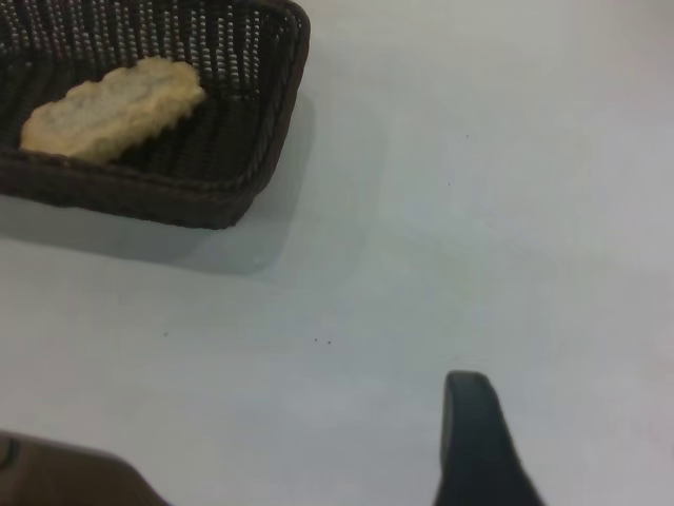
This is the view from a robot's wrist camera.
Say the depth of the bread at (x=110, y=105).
20 inches
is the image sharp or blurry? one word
Blurry
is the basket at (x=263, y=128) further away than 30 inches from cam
No
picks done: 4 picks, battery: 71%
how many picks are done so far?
4 picks are done so far.
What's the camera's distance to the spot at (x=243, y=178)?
16 inches
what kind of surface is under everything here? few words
a smooth, flat tabletop
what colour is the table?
The table is white.
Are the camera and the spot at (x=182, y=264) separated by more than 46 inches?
No
